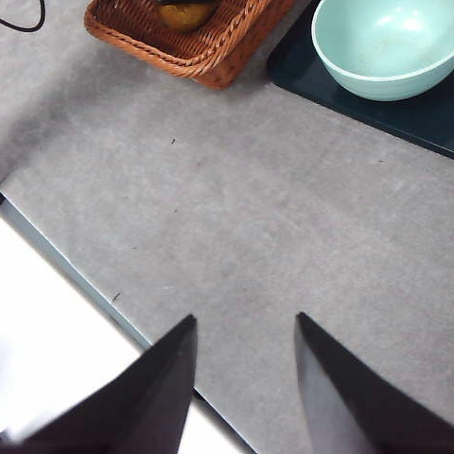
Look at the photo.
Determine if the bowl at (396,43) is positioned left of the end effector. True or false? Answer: false
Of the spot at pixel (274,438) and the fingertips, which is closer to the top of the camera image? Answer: the fingertips
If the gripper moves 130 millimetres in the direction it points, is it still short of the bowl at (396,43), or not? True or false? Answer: true
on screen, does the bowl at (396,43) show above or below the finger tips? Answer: above
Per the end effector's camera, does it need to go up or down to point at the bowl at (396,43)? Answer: up
